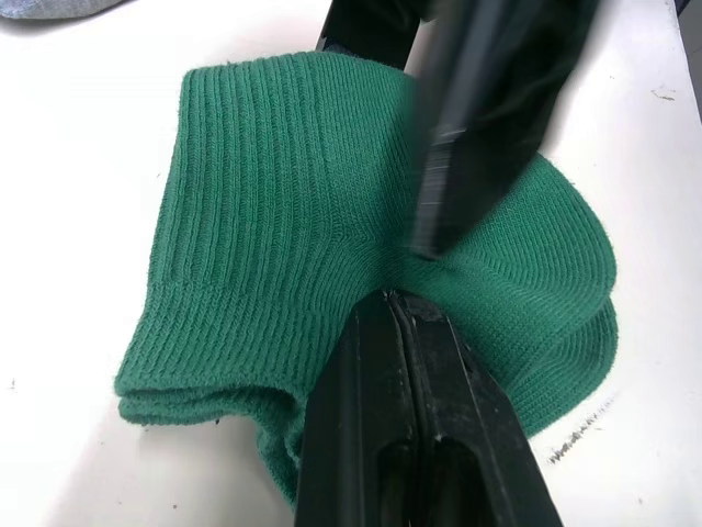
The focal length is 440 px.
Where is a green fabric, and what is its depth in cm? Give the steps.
Position in the image: (263, 209)
Edges: (153, 240), (615, 345)
Apparent span = √((615 − 153)² + (345 − 240)²) = 474 px
True span ≈ 9.6 cm
Depth = focal length × true span / apparent span = 440 × 9.6 / 474 = 8.9 cm
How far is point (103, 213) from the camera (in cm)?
11.9
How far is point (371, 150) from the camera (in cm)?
9.9
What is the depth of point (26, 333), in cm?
10.2
